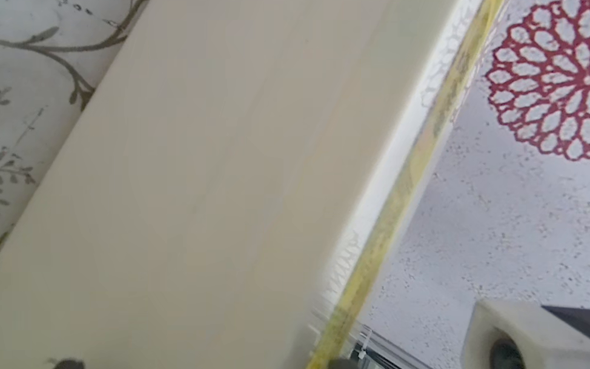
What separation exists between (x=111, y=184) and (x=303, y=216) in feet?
0.196

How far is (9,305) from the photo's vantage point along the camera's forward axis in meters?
0.109

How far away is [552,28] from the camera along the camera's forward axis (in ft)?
1.522

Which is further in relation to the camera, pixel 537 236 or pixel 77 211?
pixel 537 236

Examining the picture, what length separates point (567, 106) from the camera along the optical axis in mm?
491

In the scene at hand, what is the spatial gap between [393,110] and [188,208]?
0.051m

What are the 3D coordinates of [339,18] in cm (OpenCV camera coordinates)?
(1.0, -3.7, 9.7)

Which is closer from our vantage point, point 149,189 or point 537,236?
point 149,189

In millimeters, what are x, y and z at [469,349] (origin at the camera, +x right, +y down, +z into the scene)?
(63, 57, 174)

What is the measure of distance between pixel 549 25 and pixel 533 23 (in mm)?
14

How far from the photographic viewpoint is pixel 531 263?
591 millimetres

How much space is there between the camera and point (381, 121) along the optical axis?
0.086m

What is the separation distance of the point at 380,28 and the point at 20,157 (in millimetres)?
112

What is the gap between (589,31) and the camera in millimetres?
453

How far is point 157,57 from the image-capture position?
0.120 metres

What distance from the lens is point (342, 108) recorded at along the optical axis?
3.51 inches

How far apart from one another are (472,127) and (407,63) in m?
0.497

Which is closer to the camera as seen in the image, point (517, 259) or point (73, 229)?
point (73, 229)

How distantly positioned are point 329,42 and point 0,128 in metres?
0.097

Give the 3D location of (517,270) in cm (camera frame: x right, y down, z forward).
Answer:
(27.7, 10.1, 60.3)

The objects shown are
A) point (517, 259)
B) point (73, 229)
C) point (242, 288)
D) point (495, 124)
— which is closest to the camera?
point (242, 288)

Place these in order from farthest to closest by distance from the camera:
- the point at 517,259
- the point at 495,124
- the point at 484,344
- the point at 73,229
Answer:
the point at 517,259 > the point at 495,124 > the point at 484,344 > the point at 73,229

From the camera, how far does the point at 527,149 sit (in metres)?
0.529
